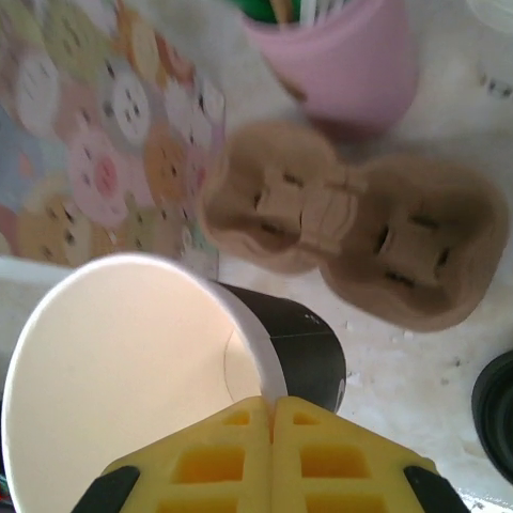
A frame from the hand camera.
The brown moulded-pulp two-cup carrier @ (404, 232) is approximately 9.2 centimeters in width.
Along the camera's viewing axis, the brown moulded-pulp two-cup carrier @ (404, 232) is 30.2 centimeters out.
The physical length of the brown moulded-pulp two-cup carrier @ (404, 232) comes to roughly 20.7 centimeters.
